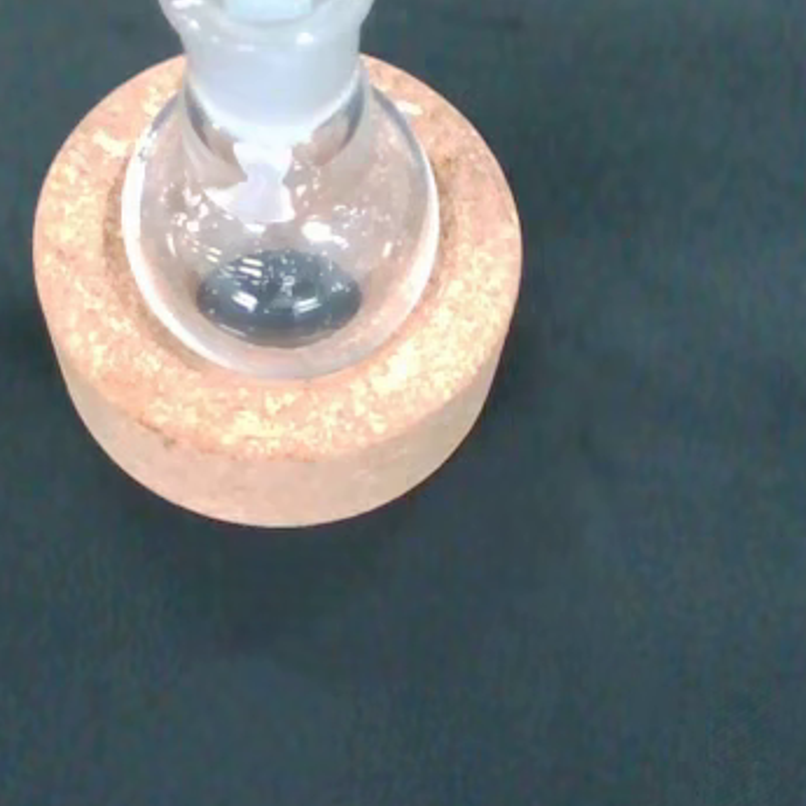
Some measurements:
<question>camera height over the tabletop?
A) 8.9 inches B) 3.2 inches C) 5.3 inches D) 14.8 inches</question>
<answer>A</answer>
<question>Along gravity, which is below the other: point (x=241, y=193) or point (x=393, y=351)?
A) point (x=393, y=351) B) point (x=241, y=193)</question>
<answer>A</answer>
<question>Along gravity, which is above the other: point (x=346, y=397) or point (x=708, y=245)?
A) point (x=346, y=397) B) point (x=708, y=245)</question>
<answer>A</answer>
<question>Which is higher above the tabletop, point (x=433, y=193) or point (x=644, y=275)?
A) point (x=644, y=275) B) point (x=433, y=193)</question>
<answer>B</answer>
